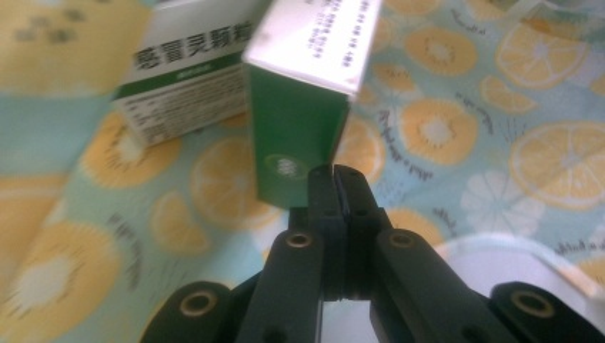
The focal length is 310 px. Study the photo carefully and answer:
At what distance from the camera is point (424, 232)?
0.513 feet

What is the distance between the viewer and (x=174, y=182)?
15.0cm

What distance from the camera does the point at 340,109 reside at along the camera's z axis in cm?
8.1

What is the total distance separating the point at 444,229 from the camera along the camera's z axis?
0.158 m

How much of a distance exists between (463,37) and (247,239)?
21.0 cm

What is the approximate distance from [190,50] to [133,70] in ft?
0.074

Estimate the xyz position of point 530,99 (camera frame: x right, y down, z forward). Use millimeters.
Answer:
(154, -49, 209)

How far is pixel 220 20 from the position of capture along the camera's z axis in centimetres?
11.8

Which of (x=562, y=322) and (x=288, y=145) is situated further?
(x=288, y=145)

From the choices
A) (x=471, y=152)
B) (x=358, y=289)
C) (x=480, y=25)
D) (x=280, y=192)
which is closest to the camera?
(x=358, y=289)

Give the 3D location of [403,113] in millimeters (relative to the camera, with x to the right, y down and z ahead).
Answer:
(60, -35, 187)

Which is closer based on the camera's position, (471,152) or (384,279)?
(384,279)

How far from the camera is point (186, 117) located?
0.152 meters

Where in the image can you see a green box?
[297,135]

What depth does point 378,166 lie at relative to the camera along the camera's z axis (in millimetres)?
169

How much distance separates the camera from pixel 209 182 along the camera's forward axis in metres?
0.152

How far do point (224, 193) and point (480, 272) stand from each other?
0.431 feet

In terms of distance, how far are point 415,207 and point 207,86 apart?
0.392 feet
